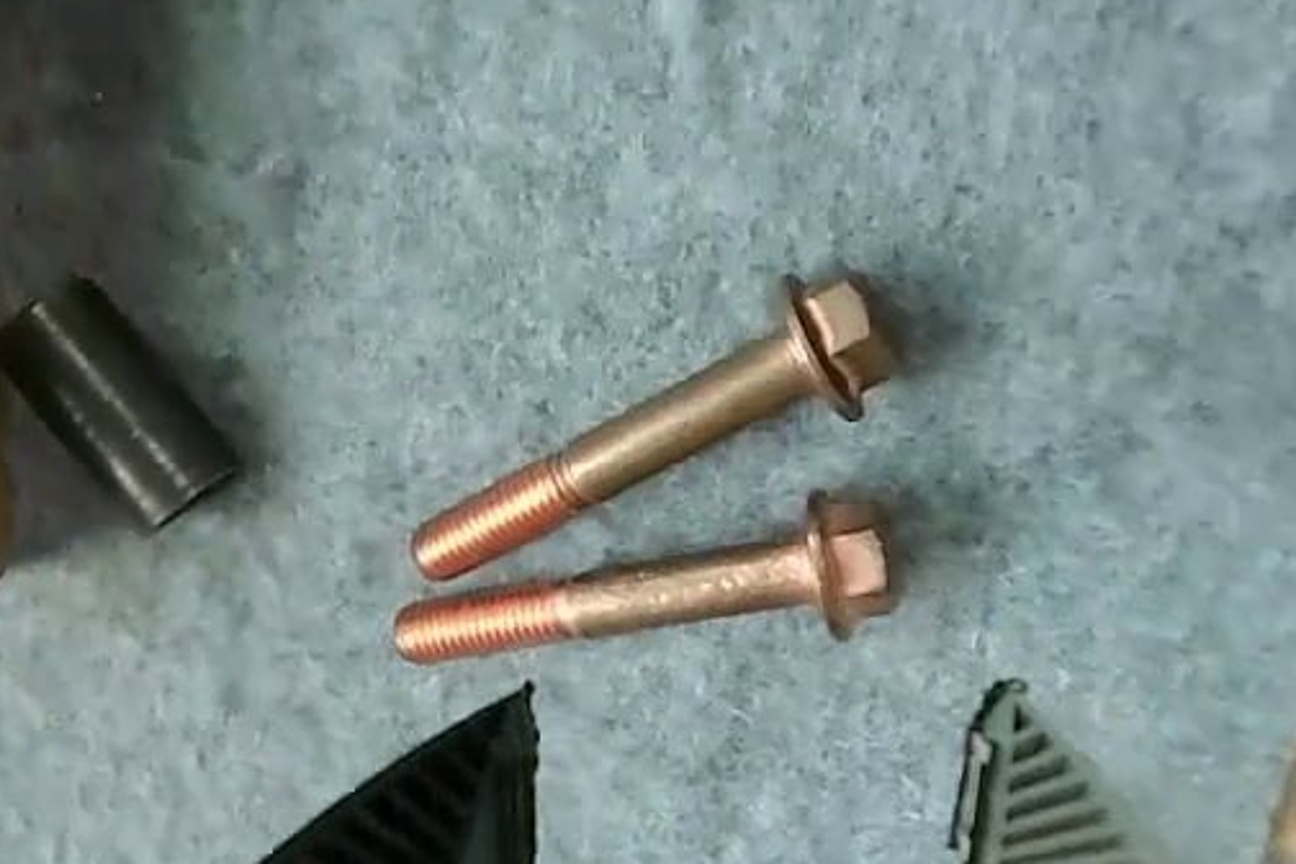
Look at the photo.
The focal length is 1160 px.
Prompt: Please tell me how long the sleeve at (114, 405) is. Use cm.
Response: Roughly 3.5 cm.

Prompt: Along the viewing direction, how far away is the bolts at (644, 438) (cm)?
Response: Roughly 15.6 cm.

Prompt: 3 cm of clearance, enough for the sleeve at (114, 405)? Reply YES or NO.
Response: YES.

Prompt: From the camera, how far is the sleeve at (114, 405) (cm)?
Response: Roughly 16.4 cm.

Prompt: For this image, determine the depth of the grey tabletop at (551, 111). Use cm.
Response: Roughly 15.3 cm.

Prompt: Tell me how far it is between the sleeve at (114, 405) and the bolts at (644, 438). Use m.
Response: Roughly 0.075 m.

